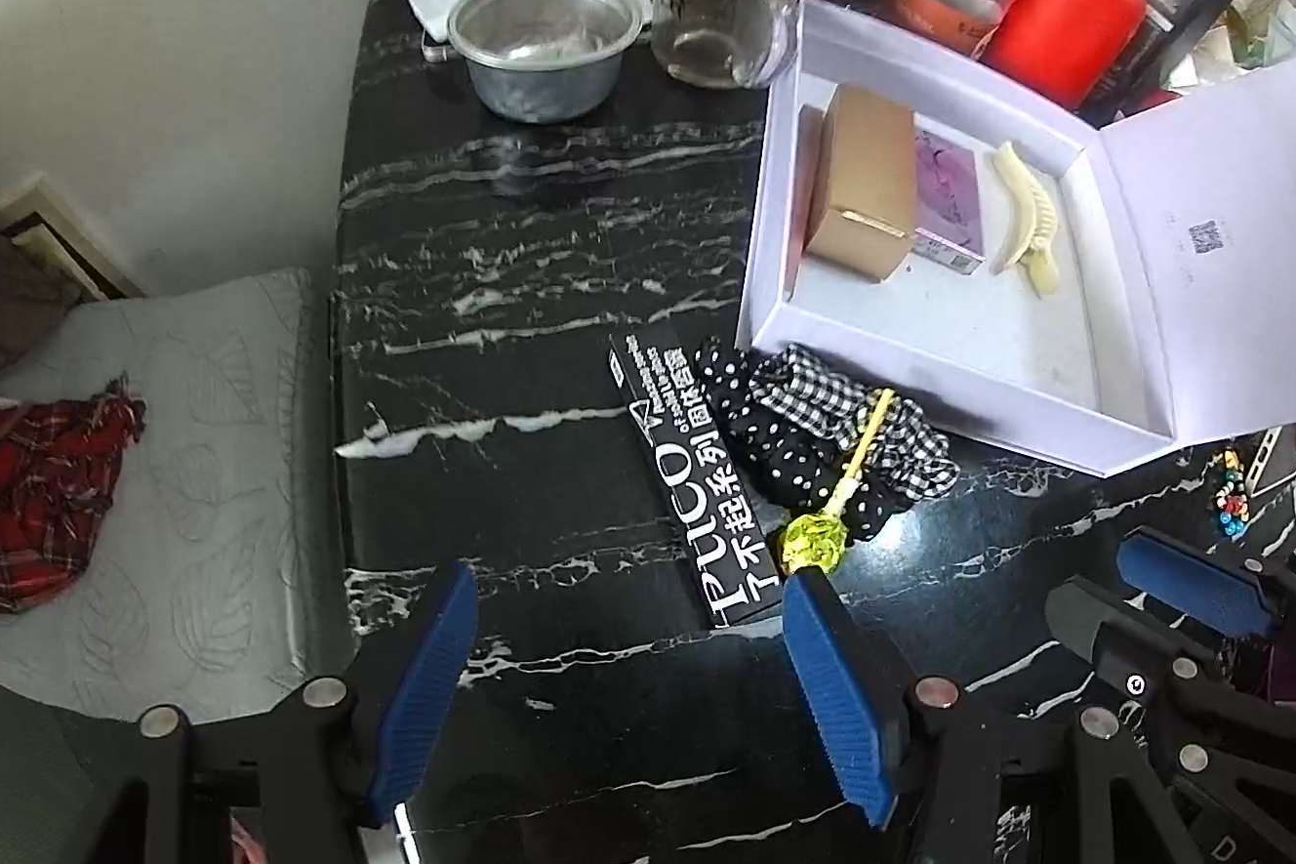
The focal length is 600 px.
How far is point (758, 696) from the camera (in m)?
0.207
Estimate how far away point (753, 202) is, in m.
0.283
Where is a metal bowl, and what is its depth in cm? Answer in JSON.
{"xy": [545, 45], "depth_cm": 30.0}
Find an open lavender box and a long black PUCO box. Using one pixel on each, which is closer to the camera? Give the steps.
Open lavender box: pixel (969, 343), depth ≈ 26.3 cm
Long black PUCO box: pixel (696, 479), depth ≈ 21.4 cm
Depths: 21.4 < 26.3
Closer to the camera: long black PUCO box
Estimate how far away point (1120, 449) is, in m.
0.215
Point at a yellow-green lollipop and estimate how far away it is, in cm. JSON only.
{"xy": [813, 543], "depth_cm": 20.5}
